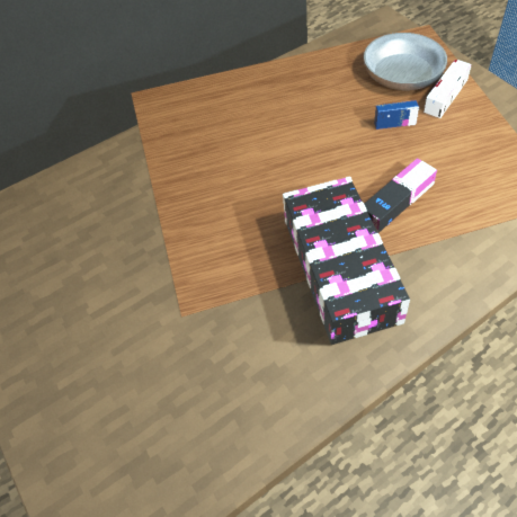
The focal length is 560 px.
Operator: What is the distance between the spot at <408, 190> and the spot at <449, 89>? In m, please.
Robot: 0.212 metres
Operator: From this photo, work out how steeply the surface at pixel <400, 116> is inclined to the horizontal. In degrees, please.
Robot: 90°
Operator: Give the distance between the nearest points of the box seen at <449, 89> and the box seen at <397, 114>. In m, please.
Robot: 0.022 metres
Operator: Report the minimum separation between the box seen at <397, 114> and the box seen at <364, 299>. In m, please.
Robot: 0.152 metres
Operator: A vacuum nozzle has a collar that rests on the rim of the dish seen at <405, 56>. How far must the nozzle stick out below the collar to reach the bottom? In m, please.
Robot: 0.026 metres
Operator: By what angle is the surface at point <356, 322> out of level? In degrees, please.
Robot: 90°
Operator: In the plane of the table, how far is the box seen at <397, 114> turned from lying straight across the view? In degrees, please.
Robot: 6°
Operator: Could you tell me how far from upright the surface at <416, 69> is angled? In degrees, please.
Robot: 90°
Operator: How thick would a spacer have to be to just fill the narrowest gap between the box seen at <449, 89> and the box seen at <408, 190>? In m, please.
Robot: 0.119 metres
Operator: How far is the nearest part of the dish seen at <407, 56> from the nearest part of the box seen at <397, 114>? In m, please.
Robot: 0.046 metres
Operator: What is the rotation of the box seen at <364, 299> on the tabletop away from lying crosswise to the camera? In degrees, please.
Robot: 75°
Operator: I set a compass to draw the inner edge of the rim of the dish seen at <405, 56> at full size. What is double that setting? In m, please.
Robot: 0.125 metres
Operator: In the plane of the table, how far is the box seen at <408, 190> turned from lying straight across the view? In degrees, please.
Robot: 43°
